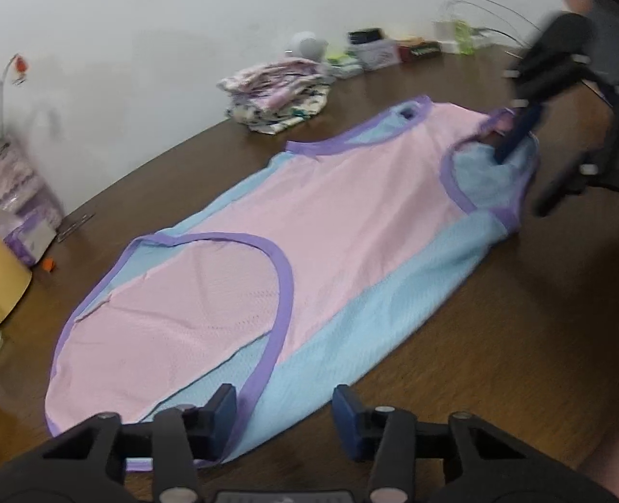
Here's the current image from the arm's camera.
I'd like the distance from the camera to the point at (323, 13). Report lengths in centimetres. The z-distance from the camera to the point at (323, 13) is 70.4 centimetres.
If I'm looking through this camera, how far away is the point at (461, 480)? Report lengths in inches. Looking through the camera, the point at (461, 480) is about 2.2 inches away.
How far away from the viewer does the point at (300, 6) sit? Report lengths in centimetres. Looking through the camera, the point at (300, 6) is about 67.6 centimetres away.
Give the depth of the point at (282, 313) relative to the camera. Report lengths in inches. The distance between the lens and the point at (282, 313) is 9.2 inches.
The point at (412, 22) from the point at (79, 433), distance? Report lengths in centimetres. The point at (79, 433) lies at a distance from the point at (412, 22) of about 102.9 centimetres.
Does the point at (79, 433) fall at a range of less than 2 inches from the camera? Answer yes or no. no
